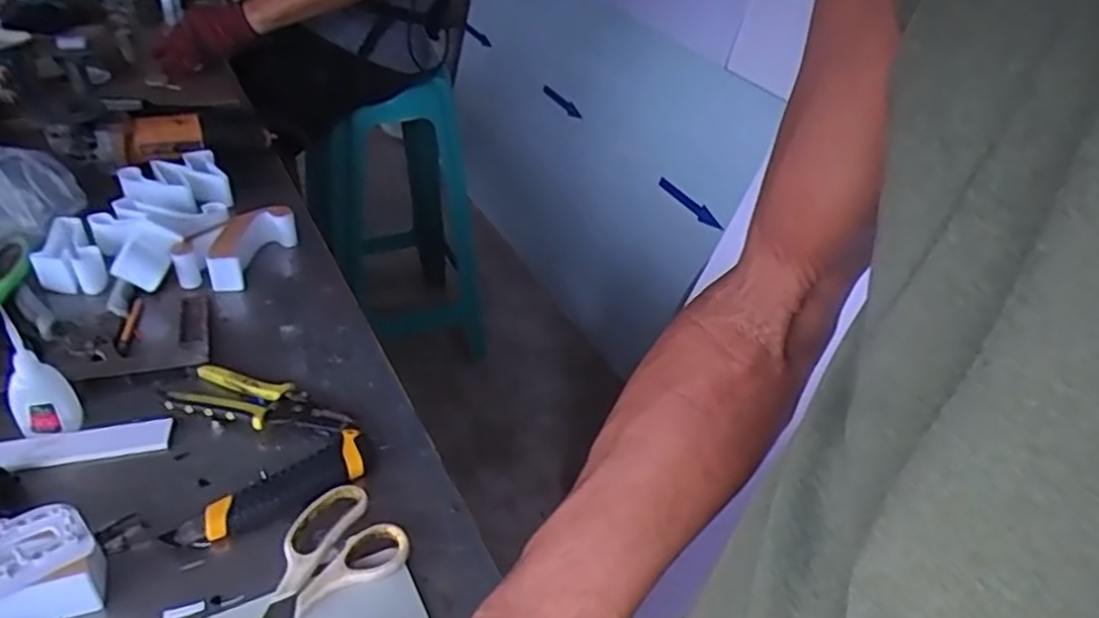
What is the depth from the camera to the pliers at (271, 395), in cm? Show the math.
Edge pixels: (167, 389), (348, 430)
Actual span across the view ≈ 16.3 cm
Span in pixels = sqrt((348 - 167)^2 + (430 - 389)^2) = 186 px
Focal length ≈ 740 px
Depth = focal length * actual span / span in pixels = 740 * 16.3 / 186 = 64.8 cm
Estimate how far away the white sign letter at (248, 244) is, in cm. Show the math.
Edge pixels: (209, 280), (292, 210)
Actual span across the view ≈ 12.1 cm
Span in pixels = sqrt((292 - 209)^2 + (280 - 210)^2) = 109 px
Depth = focal length * actual span / span in pixels = 740 * 12.1 / 109 = 82.1 cm
